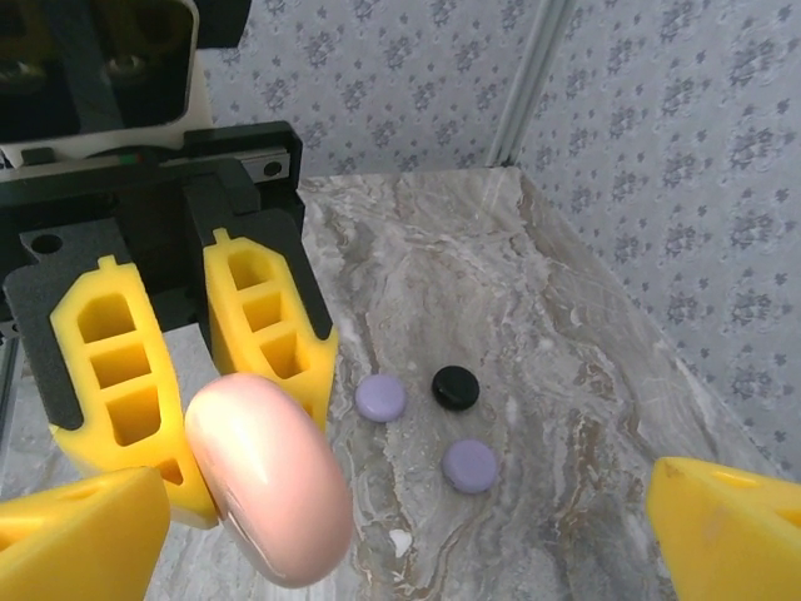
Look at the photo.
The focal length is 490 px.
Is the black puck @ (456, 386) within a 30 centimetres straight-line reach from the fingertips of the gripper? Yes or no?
no
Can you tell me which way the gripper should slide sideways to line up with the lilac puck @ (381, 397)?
left
